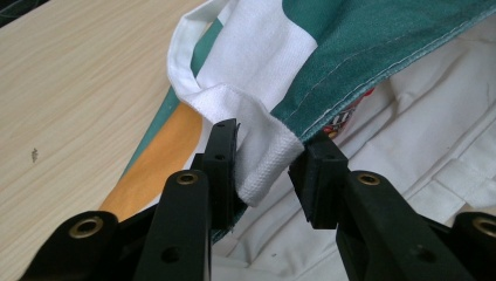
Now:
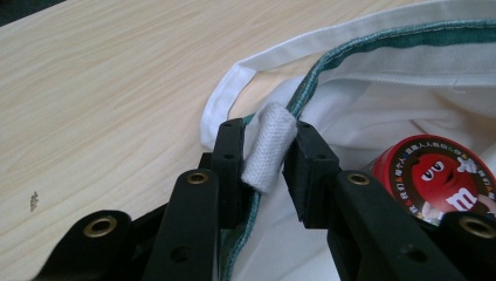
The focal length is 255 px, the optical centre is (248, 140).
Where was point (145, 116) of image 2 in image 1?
[118, 79]
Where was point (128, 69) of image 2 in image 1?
[100, 48]
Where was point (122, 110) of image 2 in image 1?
[98, 78]
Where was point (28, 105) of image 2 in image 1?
[21, 88]
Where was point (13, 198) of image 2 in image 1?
[18, 155]
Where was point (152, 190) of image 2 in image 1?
[129, 131]
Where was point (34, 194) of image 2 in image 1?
[34, 150]
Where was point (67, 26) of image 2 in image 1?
[45, 24]
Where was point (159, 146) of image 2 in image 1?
[131, 99]
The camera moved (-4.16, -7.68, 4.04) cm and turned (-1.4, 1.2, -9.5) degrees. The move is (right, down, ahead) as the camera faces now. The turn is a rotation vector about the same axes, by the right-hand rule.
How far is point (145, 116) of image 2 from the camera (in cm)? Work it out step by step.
Same point in image 1: (118, 79)
Lens distortion: small
Without the rotation = (118, 79) rotated by (1.4, -1.2, 9.5) degrees = (123, 50)
Disparity in y = 50 - 116 = -66 px
Pixels from centre = 50 - 140 = -90 px
Depth = (focal length * move down - pixels from centre * move ahead) / disparity = (255 * (-7.68) - (-90) * 4.04) / (-66) = (-1958.4 - (-363.6)) / (-66) = -1594.8 / (-66) = 24.2 cm
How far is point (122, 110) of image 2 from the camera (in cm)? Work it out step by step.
Same point in image 1: (98, 78)
Lens distortion: small
Without the rotation = (98, 78) rotated by (1.4, -1.2, 9.5) degrees = (103, 46)
Disparity in y = 46 - 110 = -64 px
Pixels from centre = 46 - 140 = -94 px
Depth = (focal length * move down - pixels from centre * move ahead) / disparity = (255 * (-7.68) - (-94) * 4.04) / (-64) = (-1958.4 - (-379.76)) / (-64) = -1578.64 / (-64) = 24.7 cm
